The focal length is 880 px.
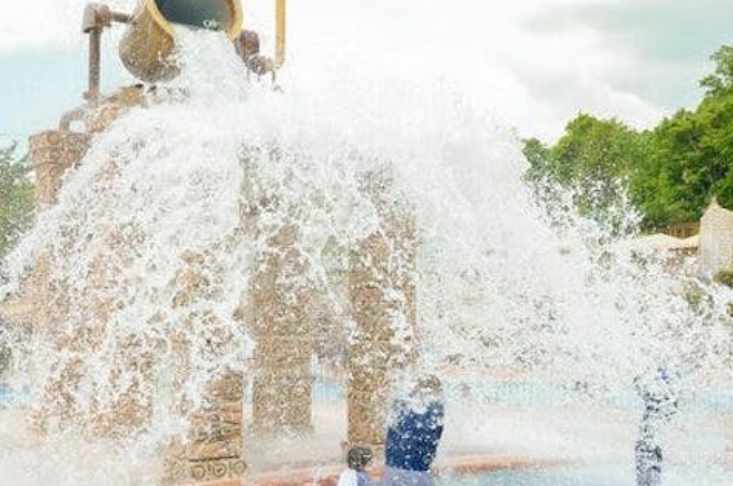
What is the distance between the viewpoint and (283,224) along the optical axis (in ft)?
29.5

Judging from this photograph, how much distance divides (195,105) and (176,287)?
218 cm

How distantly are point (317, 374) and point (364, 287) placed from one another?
853cm

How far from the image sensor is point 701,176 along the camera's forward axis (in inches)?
2260

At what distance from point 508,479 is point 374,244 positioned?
2.93 metres

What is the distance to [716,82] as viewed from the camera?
67.8 metres

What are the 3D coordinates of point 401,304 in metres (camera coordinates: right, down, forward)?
(0.37, 0.66, 9.34)

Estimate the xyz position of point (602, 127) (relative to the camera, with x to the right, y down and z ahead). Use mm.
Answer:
(18485, -9065, 70551)

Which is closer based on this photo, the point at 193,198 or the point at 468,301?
the point at 193,198

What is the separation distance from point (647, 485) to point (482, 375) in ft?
30.5

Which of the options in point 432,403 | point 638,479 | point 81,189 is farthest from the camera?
point 81,189

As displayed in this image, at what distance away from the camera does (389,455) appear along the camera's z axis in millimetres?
6742

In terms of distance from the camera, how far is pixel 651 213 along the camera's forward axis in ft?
193

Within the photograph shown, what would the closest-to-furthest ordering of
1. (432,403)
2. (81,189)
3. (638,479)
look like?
(432,403)
(638,479)
(81,189)

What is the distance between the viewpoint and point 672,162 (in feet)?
195

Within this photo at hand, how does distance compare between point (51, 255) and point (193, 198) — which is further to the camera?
point (51, 255)

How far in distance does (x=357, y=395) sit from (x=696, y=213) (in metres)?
52.1

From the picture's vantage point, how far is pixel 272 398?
38.8 feet

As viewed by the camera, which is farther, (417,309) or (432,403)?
(417,309)

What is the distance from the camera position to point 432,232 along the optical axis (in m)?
9.23

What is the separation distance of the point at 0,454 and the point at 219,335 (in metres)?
3.50

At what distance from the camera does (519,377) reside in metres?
19.3

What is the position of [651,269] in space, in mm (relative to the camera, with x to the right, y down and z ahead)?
(3566, 333, 11240)
